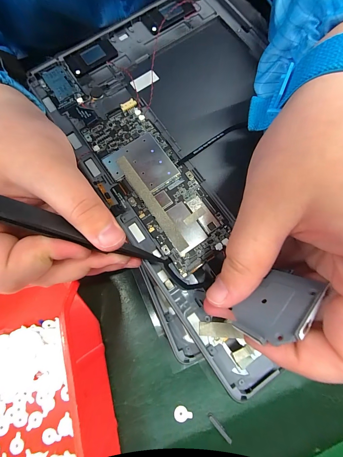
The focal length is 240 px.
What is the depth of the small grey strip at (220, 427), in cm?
15.7
